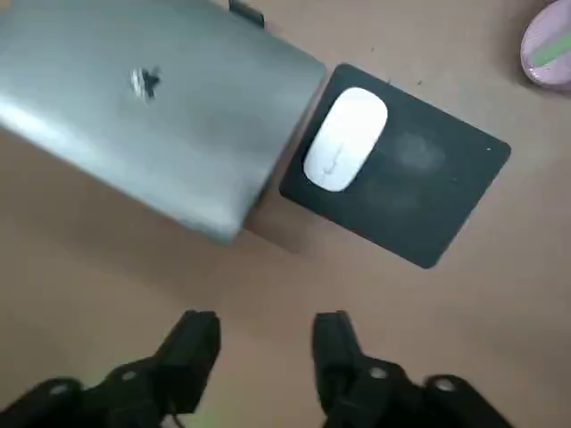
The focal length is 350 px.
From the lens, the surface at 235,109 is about 344 mm away.
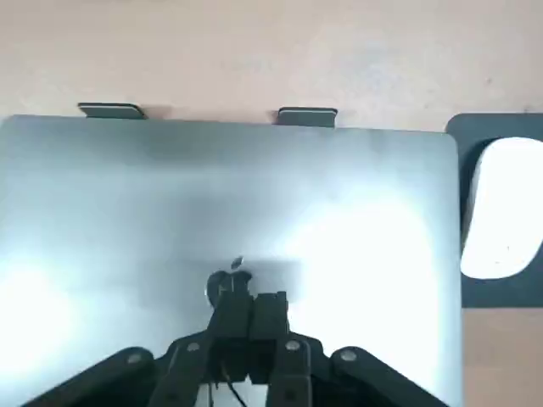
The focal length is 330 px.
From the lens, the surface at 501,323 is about 291 mm away.
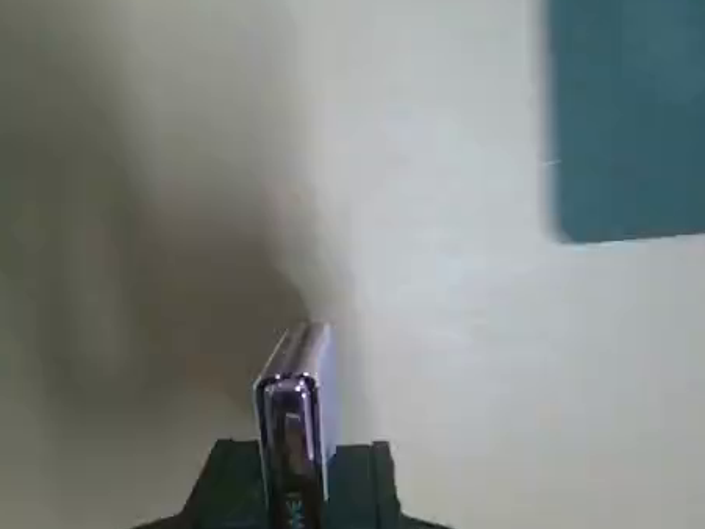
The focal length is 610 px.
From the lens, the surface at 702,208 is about 256 mm away.
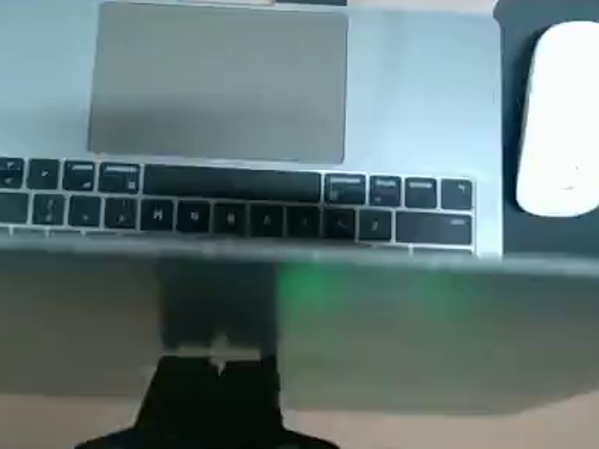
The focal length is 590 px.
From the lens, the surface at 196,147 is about 303 mm away.
